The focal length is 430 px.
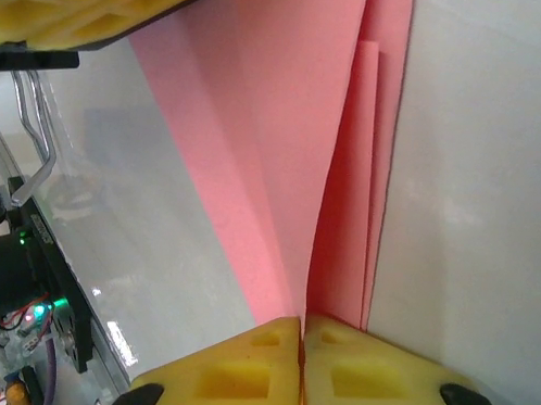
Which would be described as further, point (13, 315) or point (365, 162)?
point (13, 315)

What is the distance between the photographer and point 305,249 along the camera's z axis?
0.303 ft

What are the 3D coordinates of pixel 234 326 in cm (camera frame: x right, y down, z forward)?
(-1.1, 3.7, 13.0)

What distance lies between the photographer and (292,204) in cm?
9.3

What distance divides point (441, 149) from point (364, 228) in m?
0.021

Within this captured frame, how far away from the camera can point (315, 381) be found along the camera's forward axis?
66 mm

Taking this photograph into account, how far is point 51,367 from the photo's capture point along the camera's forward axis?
0.400 meters

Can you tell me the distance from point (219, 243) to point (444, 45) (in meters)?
0.085

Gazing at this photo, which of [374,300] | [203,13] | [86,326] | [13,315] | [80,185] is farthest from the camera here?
[13,315]

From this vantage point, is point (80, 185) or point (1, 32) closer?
point (1, 32)

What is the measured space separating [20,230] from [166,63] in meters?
0.301

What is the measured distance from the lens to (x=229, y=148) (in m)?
0.108

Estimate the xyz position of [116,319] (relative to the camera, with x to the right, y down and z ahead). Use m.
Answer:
(-0.084, 0.064, 0.241)

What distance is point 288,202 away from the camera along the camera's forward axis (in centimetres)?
9.4

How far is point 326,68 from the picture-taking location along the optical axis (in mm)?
75

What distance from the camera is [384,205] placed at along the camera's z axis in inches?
2.85

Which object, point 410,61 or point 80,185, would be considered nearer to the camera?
point 410,61

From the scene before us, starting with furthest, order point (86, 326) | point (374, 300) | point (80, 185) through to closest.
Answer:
point (86, 326) > point (80, 185) > point (374, 300)

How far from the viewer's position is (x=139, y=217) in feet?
0.572

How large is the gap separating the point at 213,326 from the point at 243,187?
57mm

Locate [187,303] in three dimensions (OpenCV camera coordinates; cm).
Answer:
(-2.9, 3.6, 15.4)

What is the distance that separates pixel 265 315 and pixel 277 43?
0.068 metres

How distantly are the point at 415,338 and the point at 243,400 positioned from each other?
0.106 feet
